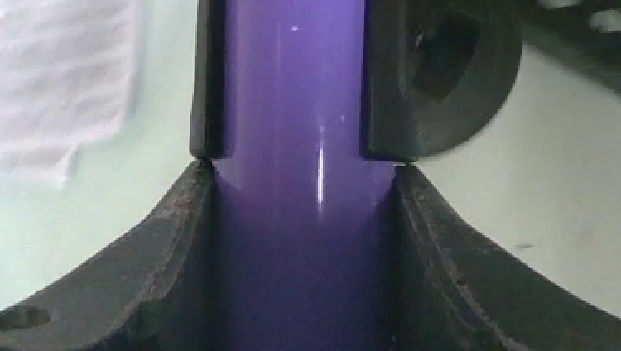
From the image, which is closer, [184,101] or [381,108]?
[381,108]

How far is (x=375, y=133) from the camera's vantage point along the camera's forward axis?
0.119m

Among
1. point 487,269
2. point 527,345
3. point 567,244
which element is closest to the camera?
point 527,345

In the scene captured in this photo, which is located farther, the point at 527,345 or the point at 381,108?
the point at 381,108

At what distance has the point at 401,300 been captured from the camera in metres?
0.121

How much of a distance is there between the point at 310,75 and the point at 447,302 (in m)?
0.048

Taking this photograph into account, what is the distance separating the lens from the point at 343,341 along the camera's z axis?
12.1cm

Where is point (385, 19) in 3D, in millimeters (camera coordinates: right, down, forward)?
(13, -27, 120)

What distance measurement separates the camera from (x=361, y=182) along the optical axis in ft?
0.396

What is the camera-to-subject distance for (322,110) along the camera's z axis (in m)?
0.117

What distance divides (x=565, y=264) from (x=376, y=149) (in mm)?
495

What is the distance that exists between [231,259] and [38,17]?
30.29 inches

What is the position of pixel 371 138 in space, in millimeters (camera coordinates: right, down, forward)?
(10, -6, 119)

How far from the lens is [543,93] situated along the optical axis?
60.2 cm

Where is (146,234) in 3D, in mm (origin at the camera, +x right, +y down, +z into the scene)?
(-23, 8, 103)

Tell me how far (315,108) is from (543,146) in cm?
51.4

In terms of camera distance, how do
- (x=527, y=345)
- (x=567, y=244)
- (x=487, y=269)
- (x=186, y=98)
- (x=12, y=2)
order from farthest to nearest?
(x=12, y=2), (x=186, y=98), (x=567, y=244), (x=487, y=269), (x=527, y=345)

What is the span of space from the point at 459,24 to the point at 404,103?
0.212m

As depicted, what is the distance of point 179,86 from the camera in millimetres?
723

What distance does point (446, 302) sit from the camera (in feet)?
0.275

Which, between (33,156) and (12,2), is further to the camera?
(12,2)

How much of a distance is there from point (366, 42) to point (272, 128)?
0.022 metres

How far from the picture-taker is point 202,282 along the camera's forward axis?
10.9cm
